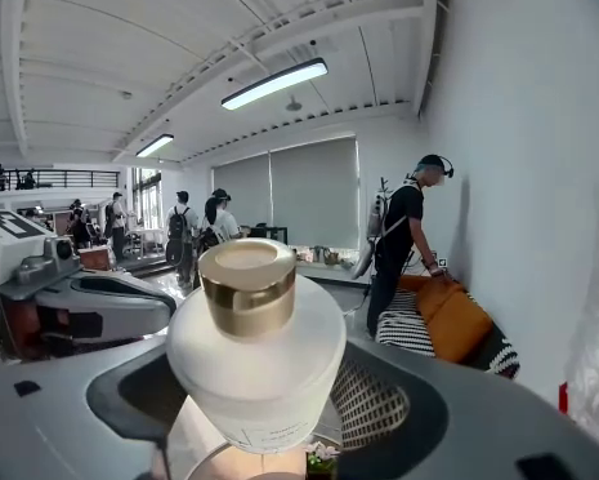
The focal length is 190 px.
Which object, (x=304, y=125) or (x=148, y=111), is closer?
(x=148, y=111)

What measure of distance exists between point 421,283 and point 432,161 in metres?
1.27

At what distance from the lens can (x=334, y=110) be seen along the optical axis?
2.89 metres

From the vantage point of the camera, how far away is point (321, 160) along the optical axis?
342.7cm

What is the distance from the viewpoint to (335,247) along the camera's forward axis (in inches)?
138.07

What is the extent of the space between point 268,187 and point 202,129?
1718mm

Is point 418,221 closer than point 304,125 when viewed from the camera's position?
Yes

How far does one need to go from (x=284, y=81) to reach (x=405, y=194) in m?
1.48

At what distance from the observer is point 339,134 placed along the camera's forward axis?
317.1 cm

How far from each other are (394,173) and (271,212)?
239.9 centimetres

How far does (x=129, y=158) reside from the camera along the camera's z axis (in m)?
3.23

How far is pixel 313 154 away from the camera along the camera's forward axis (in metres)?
3.46

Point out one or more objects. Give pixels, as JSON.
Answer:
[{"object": "container", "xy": [256, 359]}, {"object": "plant", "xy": [320, 463]}]

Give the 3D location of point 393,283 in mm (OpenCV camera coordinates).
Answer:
(862, 384, 1692)

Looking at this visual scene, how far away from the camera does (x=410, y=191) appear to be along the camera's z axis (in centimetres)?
147.1

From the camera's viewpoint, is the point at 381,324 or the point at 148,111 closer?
the point at 381,324

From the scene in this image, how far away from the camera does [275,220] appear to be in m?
3.96

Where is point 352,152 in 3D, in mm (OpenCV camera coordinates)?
(933, -1490, 3202)
